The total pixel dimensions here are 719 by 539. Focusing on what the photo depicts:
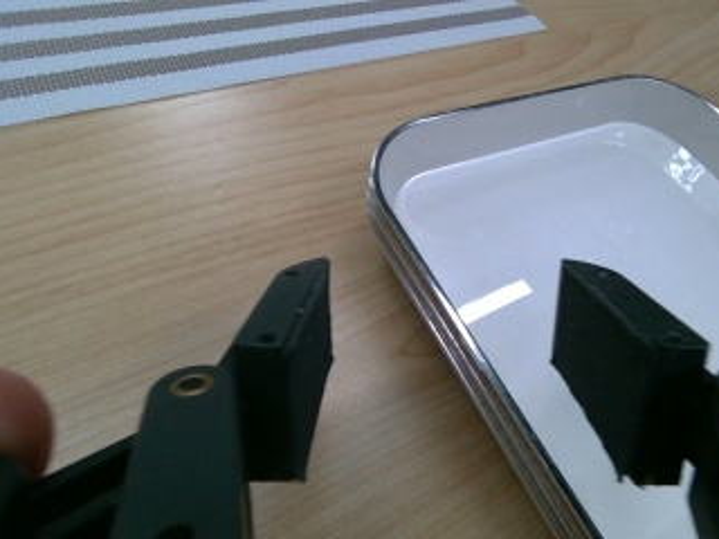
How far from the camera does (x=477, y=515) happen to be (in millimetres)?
119

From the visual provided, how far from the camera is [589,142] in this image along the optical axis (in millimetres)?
195

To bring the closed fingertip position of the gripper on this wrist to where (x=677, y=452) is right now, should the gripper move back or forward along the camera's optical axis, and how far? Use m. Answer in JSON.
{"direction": "back", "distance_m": 0.044}

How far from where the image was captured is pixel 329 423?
12.8 cm

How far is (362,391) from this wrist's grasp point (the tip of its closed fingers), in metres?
0.04

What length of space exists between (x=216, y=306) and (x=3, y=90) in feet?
0.39

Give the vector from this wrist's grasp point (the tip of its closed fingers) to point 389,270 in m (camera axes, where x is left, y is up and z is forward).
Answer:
(0.010, 0.006, 0.046)

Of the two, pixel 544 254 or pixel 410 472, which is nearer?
pixel 410 472

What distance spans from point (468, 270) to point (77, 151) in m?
0.14

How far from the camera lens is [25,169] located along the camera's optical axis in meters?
0.16

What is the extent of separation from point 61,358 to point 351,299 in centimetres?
7.7

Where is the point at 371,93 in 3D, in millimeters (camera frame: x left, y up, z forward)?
(-6, 76, 209)

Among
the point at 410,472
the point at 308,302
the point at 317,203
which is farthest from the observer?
the point at 317,203

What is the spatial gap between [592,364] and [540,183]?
113 mm

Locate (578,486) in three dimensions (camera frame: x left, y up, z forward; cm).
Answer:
(-5.8, -5.7, 12.3)

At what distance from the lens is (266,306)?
0.08 metres

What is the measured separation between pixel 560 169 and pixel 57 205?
17.4cm

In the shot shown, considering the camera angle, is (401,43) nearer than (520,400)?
No

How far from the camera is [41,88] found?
0.18 m

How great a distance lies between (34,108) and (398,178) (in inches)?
5.11

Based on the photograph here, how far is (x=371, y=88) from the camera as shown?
21.1cm

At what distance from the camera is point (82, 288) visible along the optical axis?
5.59 inches

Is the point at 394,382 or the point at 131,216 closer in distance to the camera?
the point at 394,382

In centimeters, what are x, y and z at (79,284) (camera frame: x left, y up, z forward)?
(7.8, -0.4, 14.2)

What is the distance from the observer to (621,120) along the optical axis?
0.644ft

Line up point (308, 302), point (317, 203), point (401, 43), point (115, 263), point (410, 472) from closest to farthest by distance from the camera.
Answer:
point (308, 302) → point (410, 472) → point (115, 263) → point (317, 203) → point (401, 43)

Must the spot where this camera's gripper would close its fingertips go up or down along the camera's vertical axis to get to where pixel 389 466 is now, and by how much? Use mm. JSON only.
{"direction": "down", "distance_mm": 44}
